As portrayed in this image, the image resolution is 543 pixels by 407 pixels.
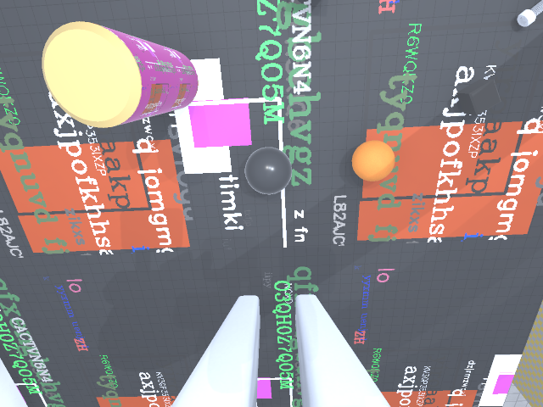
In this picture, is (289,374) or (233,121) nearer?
(233,121)

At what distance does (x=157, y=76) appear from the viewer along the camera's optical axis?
180 millimetres

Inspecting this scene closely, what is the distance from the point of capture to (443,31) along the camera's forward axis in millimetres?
259

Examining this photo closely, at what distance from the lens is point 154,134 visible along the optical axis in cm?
29.8

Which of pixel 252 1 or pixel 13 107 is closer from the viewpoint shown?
pixel 252 1

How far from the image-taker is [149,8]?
0.26 m

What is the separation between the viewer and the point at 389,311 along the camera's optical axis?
38.1cm

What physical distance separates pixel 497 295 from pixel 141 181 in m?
0.45

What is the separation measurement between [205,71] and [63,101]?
0.14 m

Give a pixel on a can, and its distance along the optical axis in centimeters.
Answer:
(114, 75), 15.4 centimeters

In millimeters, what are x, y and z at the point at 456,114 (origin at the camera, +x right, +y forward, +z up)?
(182, 286, 88)

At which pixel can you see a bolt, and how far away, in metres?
(529,14), 0.243 metres

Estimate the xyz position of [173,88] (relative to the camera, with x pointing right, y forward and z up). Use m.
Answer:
(-0.071, 0.210, 0.083)

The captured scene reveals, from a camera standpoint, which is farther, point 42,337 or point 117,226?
point 42,337

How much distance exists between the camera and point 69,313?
0.39 m

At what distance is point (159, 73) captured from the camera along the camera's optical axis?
0.605ft

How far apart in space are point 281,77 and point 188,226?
0.19 meters

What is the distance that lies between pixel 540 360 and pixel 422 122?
1380 mm

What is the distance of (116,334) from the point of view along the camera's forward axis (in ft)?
1.33

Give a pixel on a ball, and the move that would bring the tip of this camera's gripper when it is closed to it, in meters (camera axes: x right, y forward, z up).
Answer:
(268, 170), offset (-0.005, 0.157, 0.069)
